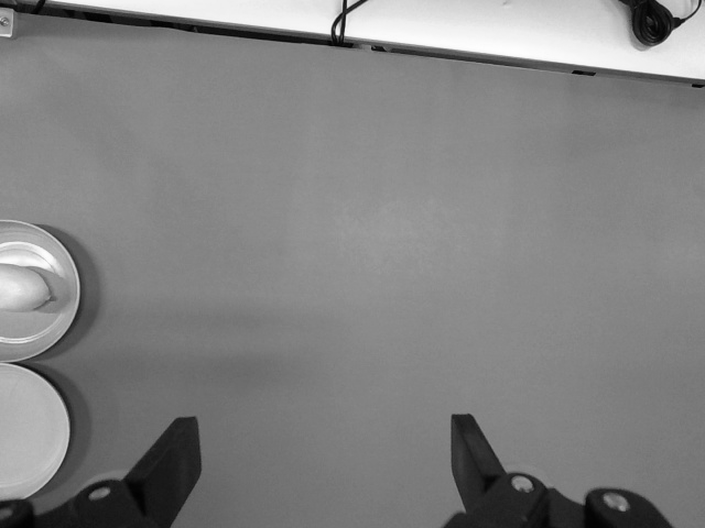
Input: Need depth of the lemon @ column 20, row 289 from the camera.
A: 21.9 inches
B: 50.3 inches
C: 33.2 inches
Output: A: 21.9 inches
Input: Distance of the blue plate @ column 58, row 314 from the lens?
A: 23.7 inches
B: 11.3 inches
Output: A: 23.7 inches
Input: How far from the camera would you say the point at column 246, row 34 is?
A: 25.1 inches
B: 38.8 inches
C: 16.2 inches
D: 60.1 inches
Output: A: 25.1 inches
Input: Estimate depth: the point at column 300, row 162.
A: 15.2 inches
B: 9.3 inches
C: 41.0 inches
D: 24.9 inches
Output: D: 24.9 inches
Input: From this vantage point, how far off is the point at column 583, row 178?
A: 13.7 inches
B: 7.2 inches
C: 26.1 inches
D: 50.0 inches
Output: C: 26.1 inches
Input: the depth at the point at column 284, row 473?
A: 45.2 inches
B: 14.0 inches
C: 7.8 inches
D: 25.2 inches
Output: D: 25.2 inches
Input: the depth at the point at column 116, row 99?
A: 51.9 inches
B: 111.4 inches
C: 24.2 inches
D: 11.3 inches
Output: C: 24.2 inches
